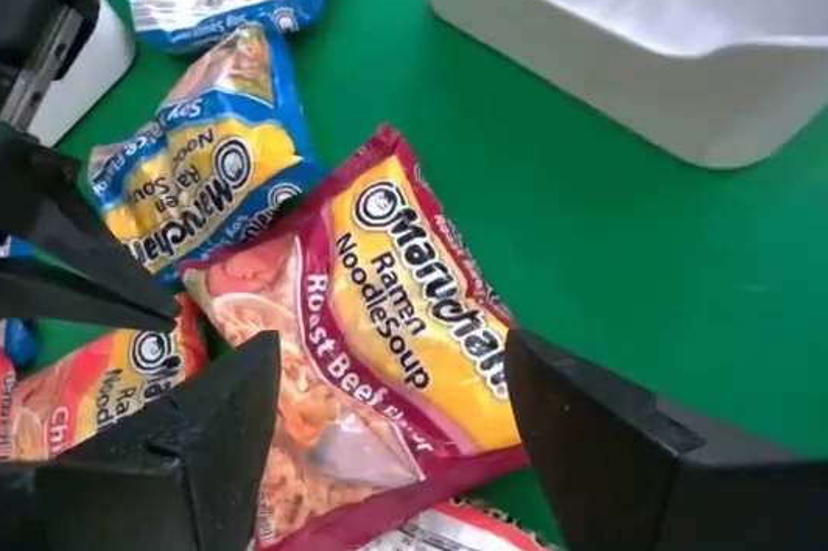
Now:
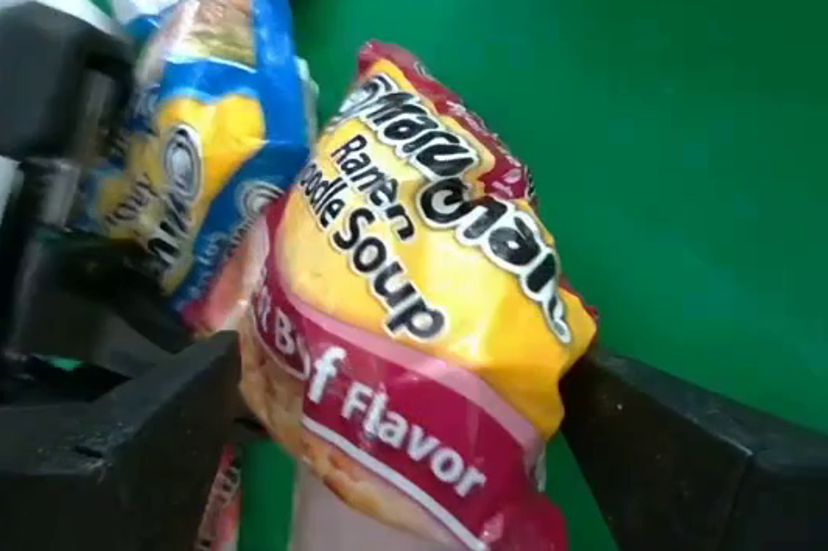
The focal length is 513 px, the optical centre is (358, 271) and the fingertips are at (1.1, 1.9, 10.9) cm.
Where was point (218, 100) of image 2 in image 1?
[257, 125]
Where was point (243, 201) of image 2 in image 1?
[272, 194]
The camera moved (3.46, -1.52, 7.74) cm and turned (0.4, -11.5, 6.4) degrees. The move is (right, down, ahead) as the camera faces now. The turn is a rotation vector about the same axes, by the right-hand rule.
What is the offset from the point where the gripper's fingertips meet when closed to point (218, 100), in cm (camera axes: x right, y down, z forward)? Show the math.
Same point in image 1: (257, 125)
Lens distortion: small
Without the rotation = (257, 125) rotated by (-0.4, 11.5, -6.4) degrees = (346, 138)
Disparity in x = 346 - 218 = 128 px
Pixels from centre = 346 - 358 = -12 px
Depth = (focal length * move right - pixels from centre * move ahead) / disparity = (513 * 3.46 - (-12) * 7.74) / 128 = (1774.98 - (-92.88)) / 128 = 1867.86 / 128 = 14.6 cm
Right of the camera = (x - centre x) * depth / focal length = (218 - 358) * 14.6 / 513 = -4.0 cm
Down from the camera = (y - centre y) * depth / focal length = (100 - 271) * 14.6 / 513 = -4.9 cm
From the fingertips = (right, down, depth) - fingertips = (-4.0, -4.9, 14.6) - (1.1, 1.9, 10.9) = (-5.1, -6.8, 3.7) cm
If I closed now, would that point be between the fingertips? no
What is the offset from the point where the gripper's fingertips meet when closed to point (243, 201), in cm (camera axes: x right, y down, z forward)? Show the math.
Same point in image 1: (272, 194)
Lens distortion: small
Without the rotation = (272, 194) rotated by (-0.4, 11.5, -6.4) degrees = (368, 203)
Disparity in x = 368 - 243 = 125 px
Pixels from centre = 368 - 358 = 10 px
Depth = (focal length * move right - pixels from centre * move ahead) / disparity = (513 * 3.46 - 10 * 7.74) / 125 = (1774.98 - 77.4) / 125 = 1697.58 / 125 = 13.6 cm
Right of the camera = (x - centre x) * depth / focal length = (243 - 358) * 13.6 / 513 = -3.0 cm
Down from the camera = (y - centre y) * depth / focal length = (201 - 271) * 13.6 / 513 = -1.9 cm
From the fingertips = (right, down, depth) - fingertips = (-3.0, -1.9, 13.6) - (1.1, 1.9, 10.9) = (-4.1, -3.8, 2.7) cm
If I closed now, would that point be between the fingertips? no
